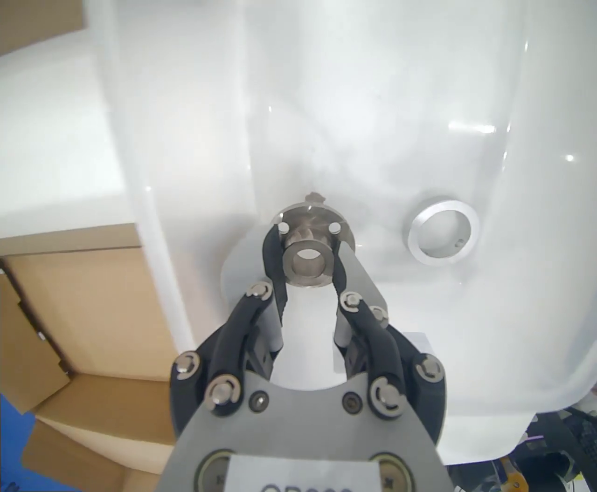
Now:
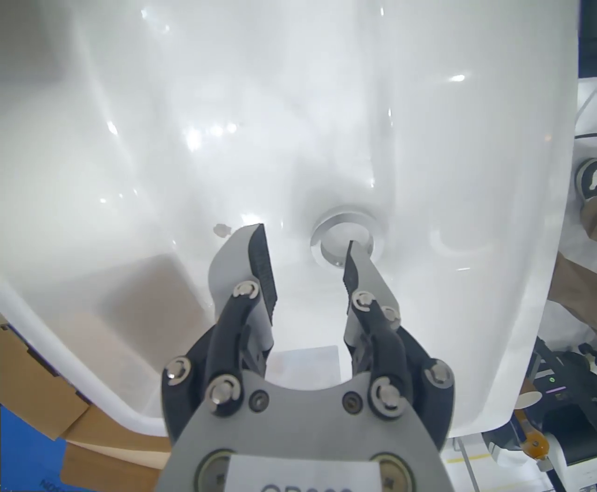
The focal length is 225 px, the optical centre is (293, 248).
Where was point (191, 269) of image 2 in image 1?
hidden
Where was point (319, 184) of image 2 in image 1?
[430, 171]
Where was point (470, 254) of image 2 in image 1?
[537, 269]
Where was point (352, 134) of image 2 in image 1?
[475, 130]
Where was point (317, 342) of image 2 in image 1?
hidden
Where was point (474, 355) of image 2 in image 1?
[508, 375]
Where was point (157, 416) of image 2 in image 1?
hidden
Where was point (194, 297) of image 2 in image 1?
hidden
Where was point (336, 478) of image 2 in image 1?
on the gripper
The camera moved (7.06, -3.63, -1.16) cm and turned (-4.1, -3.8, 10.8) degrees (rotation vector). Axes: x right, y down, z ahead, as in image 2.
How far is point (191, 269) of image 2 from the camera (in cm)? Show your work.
Same point in image 1: hidden, so can't triangulate
Estimated depth ≈ 18.2 cm
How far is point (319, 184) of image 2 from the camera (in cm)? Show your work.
Same point in image 1: (430, 171)
Lens distortion: small
With the camera's turn undone = (430, 171) rotated by (4.1, 3.8, -10.8) degrees = (436, 121)
Disparity in x = 436 − 319 = 117 px
Pixels from centre = 436 − 293 = 143 px
Depth = (focal length × move right − pixels from centre × move ahead) / disparity = (225 × 7.06 − 143 × (-1.16)) / 117 = (1588.5 − (-165.88)) / 117 = 1754.38 / 117 = 15.0 cm
